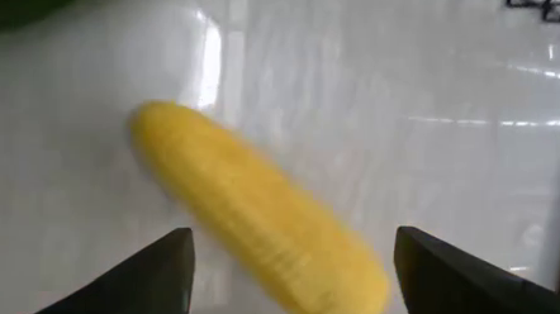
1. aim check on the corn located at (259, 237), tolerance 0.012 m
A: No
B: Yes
A: No
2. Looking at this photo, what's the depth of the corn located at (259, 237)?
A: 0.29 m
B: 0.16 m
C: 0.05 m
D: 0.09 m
B: 0.16 m
